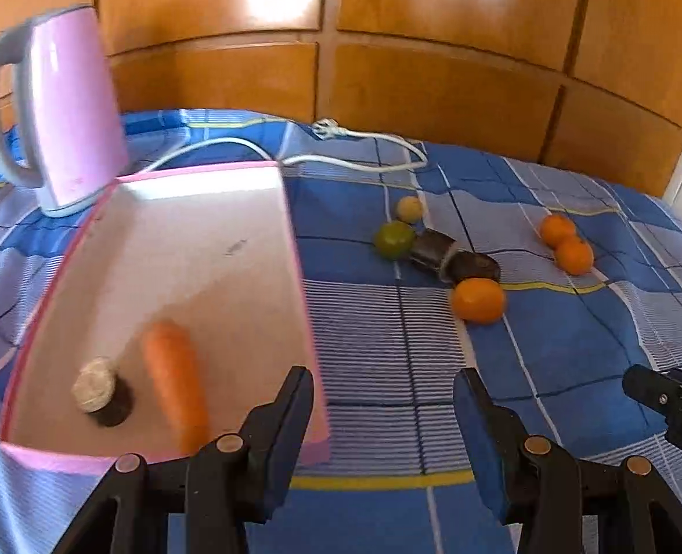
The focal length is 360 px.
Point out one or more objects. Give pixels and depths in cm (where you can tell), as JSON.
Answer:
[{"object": "pink tray", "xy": [291, 248]}, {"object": "carrot", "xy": [176, 381], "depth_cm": 16.0}, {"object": "small yellowish fruit", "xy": [410, 208], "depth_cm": 33.6}, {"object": "orange", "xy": [477, 300], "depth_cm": 23.1}, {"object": "pink kettle", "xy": [66, 108]}, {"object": "green fruit", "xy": [393, 240], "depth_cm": 28.3}]

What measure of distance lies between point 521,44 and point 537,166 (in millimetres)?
205

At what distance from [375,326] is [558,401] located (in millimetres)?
133

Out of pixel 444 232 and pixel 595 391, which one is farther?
pixel 444 232

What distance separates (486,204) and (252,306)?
0.942ft

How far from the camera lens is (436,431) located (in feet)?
0.578

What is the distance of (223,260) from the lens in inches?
10.84

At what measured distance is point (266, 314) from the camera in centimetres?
23.6

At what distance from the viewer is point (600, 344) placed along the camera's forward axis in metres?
0.220

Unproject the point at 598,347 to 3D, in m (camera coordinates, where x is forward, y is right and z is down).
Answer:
(0.218, 0.197, 0.055)

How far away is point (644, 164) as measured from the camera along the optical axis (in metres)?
0.512

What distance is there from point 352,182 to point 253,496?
35.6 centimetres

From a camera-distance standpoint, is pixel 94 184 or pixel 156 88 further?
pixel 156 88

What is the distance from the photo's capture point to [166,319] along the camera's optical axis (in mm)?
225

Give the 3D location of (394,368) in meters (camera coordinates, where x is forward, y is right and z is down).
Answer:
(0.210, 0.032, 0.056)

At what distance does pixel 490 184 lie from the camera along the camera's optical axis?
421 mm

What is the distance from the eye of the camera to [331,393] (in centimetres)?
19.4

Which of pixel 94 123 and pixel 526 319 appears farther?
pixel 94 123
